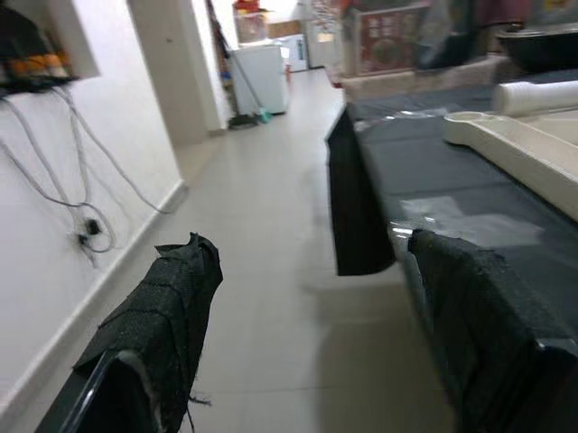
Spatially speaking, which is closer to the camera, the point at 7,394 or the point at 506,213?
the point at 506,213

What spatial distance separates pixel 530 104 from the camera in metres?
0.49

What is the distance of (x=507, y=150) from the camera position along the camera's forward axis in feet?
1.43

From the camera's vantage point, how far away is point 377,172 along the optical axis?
498 millimetres

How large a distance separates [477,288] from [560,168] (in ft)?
1.22

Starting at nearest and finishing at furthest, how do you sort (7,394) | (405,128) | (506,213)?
(506,213), (405,128), (7,394)

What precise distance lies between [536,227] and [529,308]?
0.32 m

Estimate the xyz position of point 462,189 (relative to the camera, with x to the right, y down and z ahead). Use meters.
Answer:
(0.190, -0.031, 0.408)

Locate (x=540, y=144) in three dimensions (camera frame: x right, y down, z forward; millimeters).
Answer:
(301, -89, 443)

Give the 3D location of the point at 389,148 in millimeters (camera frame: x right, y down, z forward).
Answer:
(149, -107, 565)

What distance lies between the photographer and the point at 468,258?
0.08 m

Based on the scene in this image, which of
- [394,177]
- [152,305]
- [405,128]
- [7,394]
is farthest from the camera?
[7,394]

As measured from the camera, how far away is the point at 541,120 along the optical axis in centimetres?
47.5

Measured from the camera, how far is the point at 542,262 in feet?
0.93

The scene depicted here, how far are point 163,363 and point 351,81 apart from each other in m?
1.27

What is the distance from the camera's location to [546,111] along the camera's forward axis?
1.623 feet

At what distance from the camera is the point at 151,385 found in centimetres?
6.3

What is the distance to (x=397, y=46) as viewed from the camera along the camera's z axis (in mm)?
1198

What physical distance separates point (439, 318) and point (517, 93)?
52.8 centimetres

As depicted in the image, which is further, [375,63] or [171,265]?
[375,63]

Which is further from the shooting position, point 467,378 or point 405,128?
point 405,128

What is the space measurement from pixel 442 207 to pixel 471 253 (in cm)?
32.5

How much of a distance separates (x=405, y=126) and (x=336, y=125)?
294mm
